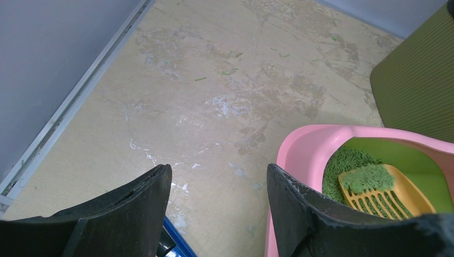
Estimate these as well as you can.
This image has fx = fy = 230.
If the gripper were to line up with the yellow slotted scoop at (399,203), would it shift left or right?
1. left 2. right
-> 2
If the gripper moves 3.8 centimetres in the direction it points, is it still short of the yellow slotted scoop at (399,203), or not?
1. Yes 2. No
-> 1
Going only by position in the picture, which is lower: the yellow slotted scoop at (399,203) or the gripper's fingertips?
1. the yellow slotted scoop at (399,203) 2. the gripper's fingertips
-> 1
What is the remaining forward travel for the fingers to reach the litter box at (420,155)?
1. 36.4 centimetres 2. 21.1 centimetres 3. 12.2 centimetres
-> 3
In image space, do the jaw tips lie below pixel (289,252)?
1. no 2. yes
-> 1
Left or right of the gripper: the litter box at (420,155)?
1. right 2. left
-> 1
